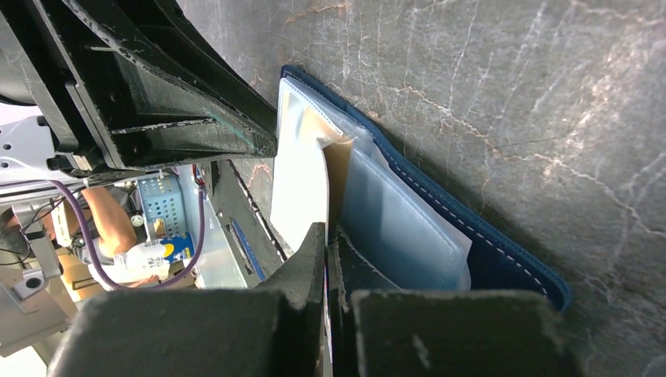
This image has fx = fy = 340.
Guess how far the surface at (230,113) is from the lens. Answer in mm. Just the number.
166
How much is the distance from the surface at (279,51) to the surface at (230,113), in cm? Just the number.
5.0
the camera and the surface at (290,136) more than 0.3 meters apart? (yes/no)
No
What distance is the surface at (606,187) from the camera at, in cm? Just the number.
6.9
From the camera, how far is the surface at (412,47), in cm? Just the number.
10.6
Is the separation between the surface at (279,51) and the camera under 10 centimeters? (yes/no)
No
